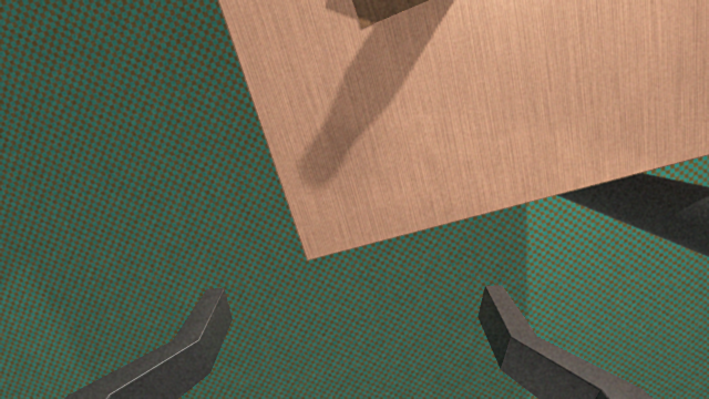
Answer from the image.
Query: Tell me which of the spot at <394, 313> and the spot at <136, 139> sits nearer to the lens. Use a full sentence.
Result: From the camera's viewpoint, the closer of the spot at <394, 313> and the spot at <136, 139> is the spot at <136, 139>.
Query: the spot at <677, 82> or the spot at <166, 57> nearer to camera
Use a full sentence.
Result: Of the spot at <166, 57> and the spot at <677, 82>, the one nearer the lens is the spot at <677, 82>.
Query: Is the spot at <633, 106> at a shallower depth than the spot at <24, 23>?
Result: Yes.
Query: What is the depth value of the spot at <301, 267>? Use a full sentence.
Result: From the viewpoint of this photo, the spot at <301, 267> is 1.273 m away.
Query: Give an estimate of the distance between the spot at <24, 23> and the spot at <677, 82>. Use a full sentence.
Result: A straight line from the spot at <24, 23> to the spot at <677, 82> would be 1.614 m long.
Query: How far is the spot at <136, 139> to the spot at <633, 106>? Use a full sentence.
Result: The real-world distance between the spot at <136, 139> and the spot at <633, 106> is approximately 1.322 m.
